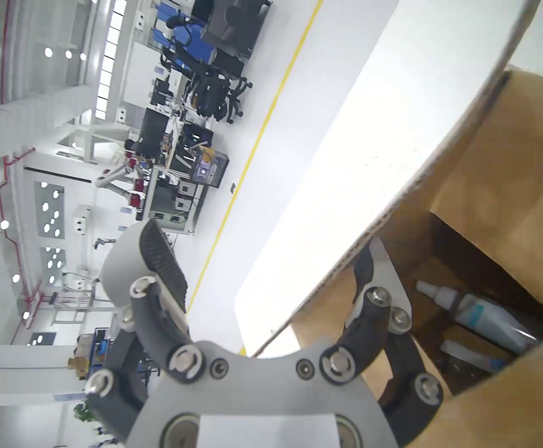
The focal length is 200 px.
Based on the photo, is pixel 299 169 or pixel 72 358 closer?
pixel 299 169

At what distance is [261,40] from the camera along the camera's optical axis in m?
2.62

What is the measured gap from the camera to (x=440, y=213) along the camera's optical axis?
0.585ft

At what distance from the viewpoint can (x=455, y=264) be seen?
0.794 ft

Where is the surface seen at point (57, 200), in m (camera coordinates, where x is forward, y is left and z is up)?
(5.132, 5.591, 0.697)

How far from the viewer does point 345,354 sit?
60 mm

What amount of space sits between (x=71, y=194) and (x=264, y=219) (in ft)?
20.76

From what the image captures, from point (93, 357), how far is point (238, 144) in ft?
18.05

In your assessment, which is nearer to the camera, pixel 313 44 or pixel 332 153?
pixel 332 153

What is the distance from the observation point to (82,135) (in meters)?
5.39

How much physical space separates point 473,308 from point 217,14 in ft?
12.17

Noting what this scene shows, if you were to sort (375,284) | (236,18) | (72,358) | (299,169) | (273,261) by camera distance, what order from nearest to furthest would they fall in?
(375,284) → (273,261) → (299,169) → (236,18) → (72,358)

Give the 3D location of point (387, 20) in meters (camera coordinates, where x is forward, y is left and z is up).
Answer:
(1.065, -0.720, 1.203)

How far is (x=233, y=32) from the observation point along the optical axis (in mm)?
2604

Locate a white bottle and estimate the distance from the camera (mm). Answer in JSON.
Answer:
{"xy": [478, 314], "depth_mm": 194}

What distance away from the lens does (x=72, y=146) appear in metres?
5.38

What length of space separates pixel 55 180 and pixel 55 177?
7.9 centimetres

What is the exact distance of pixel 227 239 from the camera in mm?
2389
